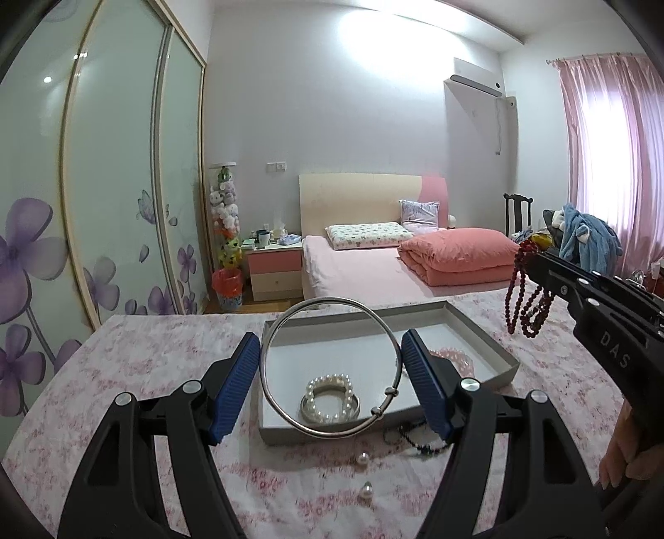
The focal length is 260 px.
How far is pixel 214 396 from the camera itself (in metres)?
0.071

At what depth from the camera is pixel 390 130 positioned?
2189 millimetres

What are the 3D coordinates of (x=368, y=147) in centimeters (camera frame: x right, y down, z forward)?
(35.1, -115.2, 221.3)

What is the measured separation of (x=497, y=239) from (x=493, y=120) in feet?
7.110

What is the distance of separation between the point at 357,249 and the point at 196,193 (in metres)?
1.436

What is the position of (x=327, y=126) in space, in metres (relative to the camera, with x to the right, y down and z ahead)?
(-0.032, -1.313, 2.093)

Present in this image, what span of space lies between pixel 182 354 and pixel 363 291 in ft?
3.402

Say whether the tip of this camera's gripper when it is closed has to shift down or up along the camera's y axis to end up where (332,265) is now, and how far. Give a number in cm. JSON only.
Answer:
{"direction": "up", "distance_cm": 5.9}

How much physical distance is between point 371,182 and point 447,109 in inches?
51.23

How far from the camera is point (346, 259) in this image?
5.708ft

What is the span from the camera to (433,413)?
7.4cm

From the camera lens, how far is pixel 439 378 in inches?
3.13

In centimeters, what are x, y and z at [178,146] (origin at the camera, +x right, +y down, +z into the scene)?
(-111.5, -90.2, 146.6)

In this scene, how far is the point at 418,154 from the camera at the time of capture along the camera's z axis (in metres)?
2.299

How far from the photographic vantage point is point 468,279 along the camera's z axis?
1293 millimetres

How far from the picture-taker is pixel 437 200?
7.853ft

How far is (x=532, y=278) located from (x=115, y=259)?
1333 millimetres

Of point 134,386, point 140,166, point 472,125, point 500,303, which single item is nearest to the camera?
point 134,386

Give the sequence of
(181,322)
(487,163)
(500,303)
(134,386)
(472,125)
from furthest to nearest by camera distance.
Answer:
(487,163) > (472,125) > (500,303) > (181,322) > (134,386)

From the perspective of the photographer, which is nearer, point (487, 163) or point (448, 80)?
point (448, 80)

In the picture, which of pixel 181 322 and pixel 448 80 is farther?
pixel 448 80

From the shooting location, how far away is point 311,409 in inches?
9.98

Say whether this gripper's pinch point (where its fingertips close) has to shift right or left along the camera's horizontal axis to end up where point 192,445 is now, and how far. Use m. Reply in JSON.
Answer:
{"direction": "left", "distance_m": 0.037}

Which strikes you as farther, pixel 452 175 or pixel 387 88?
pixel 452 175

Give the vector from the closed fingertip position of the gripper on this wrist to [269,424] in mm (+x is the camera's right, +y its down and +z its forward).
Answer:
(-67, 133, 105)

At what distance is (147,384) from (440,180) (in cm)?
273.7

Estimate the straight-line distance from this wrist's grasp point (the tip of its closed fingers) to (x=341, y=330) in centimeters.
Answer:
28.8
